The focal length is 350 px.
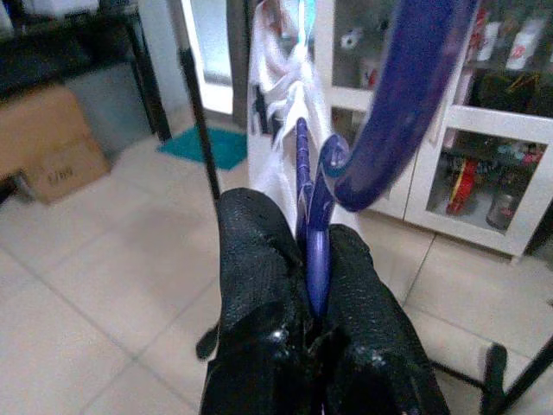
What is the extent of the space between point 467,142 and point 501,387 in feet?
2.10

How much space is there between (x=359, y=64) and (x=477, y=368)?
0.90 meters

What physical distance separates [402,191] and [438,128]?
25.1cm

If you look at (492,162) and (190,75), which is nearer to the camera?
(190,75)

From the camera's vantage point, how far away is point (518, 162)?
94.4 cm

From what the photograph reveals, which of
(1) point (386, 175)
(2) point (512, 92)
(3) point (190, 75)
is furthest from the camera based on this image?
(2) point (512, 92)

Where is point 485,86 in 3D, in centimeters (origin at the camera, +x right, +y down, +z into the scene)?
(54.6, -30.7, 90.2)

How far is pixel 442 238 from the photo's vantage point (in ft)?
3.91

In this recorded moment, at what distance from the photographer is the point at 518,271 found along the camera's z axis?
1.07 m

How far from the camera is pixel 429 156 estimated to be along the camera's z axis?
1.03 m

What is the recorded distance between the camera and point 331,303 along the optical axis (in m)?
0.06

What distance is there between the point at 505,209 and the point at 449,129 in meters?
0.32

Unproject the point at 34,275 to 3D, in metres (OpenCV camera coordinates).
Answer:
(-0.829, 0.245, 1.188)

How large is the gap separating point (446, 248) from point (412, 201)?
0.635ft

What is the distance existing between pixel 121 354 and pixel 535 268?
1.25 meters

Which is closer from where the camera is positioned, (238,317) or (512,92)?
(238,317)

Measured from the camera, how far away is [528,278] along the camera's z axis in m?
1.04

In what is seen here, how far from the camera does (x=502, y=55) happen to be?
0.87 m

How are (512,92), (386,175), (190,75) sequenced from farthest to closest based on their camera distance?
(512,92)
(190,75)
(386,175)

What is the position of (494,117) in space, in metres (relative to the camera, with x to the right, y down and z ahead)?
(0.562, -0.223, 0.889)

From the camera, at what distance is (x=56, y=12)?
1309mm

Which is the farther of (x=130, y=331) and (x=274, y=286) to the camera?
(x=130, y=331)

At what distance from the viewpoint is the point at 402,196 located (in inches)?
45.87
